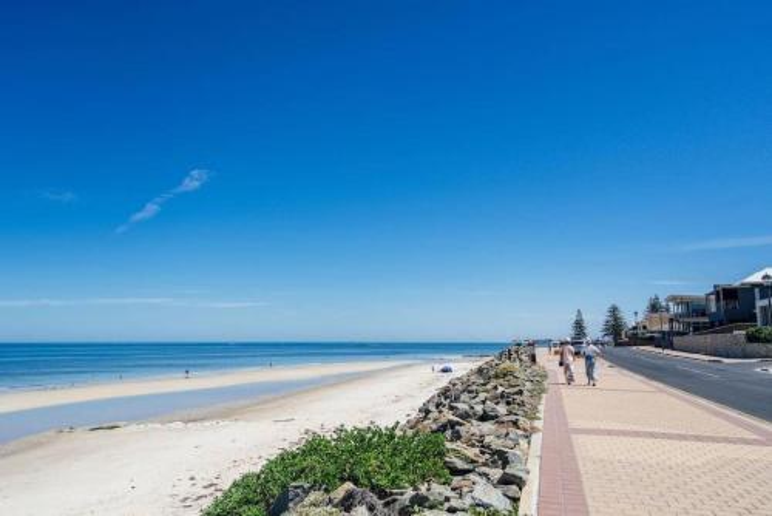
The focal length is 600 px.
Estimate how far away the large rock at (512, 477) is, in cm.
744.1
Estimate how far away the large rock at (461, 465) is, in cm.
795.9
